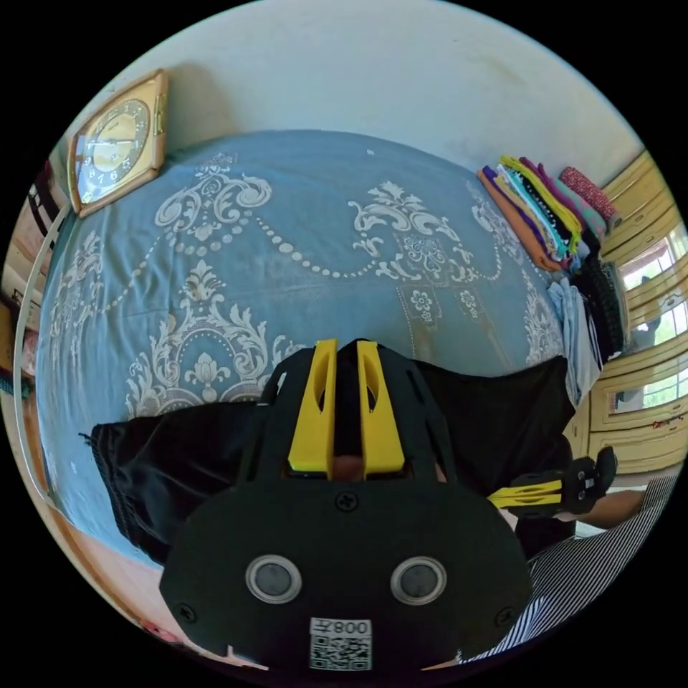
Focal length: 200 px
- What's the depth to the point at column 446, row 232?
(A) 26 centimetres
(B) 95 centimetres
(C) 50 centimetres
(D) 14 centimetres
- C
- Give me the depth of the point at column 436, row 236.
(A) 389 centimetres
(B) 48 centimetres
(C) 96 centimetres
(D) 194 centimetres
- B
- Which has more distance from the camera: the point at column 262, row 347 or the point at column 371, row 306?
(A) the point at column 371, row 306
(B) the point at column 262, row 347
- A
